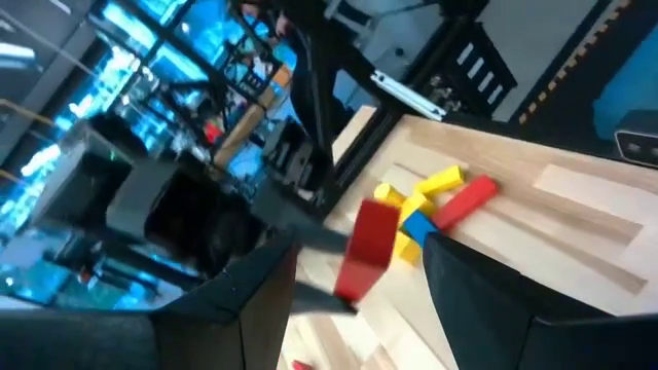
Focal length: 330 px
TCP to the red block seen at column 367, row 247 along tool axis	0.013 meters
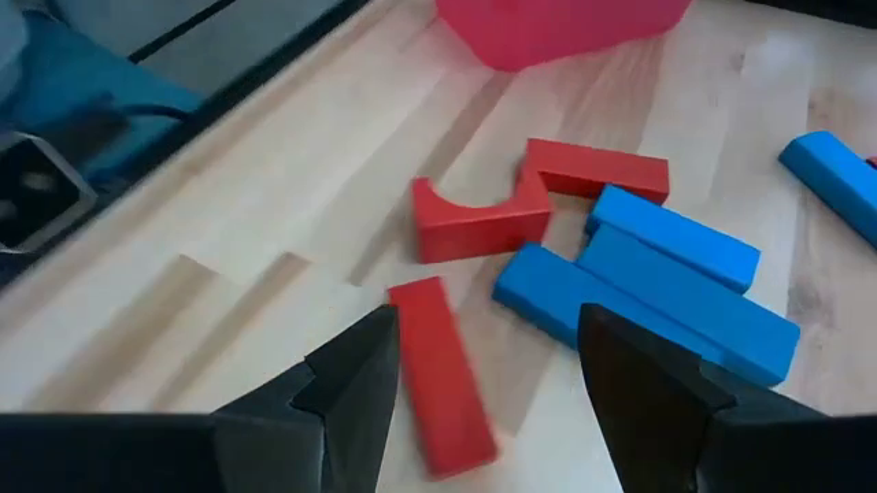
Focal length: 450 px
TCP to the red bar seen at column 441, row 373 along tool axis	0.044 meters
